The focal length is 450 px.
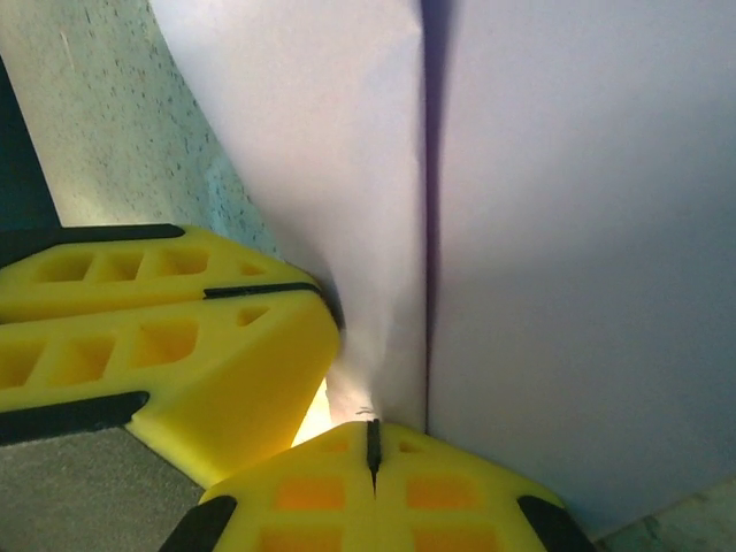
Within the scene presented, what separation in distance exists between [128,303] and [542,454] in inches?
2.94

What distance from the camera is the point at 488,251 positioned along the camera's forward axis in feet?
0.198

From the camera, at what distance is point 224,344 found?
0.241ft

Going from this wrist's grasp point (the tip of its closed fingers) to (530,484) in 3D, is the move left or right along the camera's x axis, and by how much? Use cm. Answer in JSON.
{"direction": "right", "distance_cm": 2.2}

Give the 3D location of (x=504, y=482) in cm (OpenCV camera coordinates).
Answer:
(2.0, 3.0, 6.5)

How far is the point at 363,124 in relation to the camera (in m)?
0.068

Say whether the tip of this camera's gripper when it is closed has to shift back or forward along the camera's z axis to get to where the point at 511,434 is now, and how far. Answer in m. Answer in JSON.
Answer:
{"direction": "back", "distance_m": 0.025}

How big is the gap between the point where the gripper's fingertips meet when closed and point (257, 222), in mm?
61

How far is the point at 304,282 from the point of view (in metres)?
0.089

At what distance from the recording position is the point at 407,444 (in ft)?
0.261

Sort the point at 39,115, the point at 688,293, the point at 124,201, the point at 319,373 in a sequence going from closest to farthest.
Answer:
1. the point at 688,293
2. the point at 319,373
3. the point at 124,201
4. the point at 39,115

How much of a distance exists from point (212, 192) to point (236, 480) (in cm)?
8.7

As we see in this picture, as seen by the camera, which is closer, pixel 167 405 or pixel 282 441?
pixel 167 405

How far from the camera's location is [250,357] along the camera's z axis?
0.073 m

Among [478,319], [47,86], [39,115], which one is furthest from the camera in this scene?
[39,115]

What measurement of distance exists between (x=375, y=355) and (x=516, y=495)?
3.5 centimetres

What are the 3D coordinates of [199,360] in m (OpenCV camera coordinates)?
(-0.027, 0.012, 0.070)

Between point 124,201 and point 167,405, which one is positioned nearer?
point 167,405

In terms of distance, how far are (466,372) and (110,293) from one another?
6.5 centimetres

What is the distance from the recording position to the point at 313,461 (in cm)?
7.3

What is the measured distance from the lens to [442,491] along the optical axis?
0.070 metres

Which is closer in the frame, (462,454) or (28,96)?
(462,454)

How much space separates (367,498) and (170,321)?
1.73 inches

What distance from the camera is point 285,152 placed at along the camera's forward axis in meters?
0.087

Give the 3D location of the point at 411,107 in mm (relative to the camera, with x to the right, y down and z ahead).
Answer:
(6, -23, 60)

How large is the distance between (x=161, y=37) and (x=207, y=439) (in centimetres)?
11.2

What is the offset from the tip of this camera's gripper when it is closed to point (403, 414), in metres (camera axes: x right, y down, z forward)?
(0.005, -0.008, -0.005)
